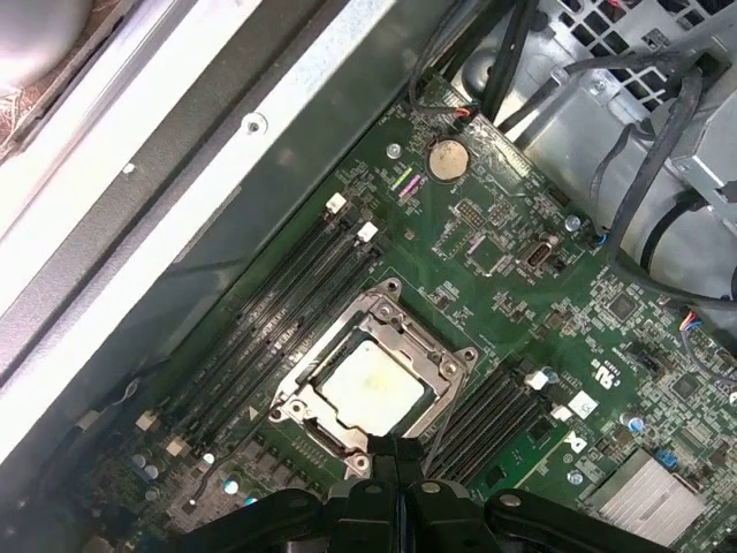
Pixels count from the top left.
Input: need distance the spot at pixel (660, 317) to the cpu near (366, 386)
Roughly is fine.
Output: 17 centimeters
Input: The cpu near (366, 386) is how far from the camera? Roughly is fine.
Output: 24 centimeters
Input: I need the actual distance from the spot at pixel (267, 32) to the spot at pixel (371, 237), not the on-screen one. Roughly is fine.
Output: 15 centimeters
